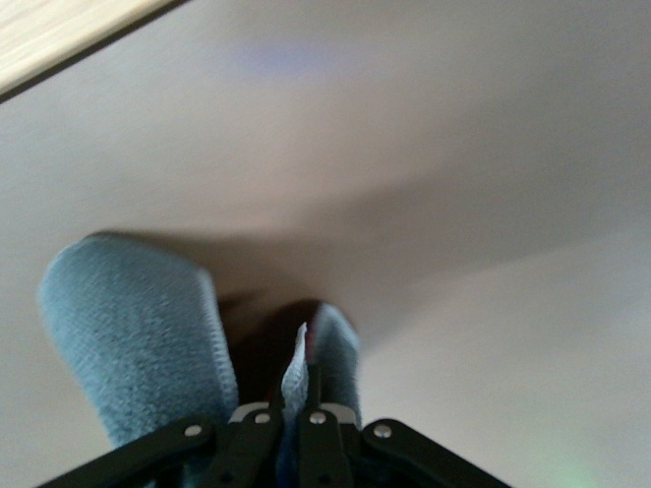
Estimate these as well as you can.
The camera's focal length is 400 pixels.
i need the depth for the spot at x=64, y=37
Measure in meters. 0.135 meters
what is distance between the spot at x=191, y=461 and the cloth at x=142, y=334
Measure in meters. 0.062 meters
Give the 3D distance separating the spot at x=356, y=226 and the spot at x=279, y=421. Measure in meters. 0.100 meters
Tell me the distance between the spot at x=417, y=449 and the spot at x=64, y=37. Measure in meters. 0.173 meters
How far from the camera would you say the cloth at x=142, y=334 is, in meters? 0.148 meters
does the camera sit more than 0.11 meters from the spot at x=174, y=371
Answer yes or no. yes
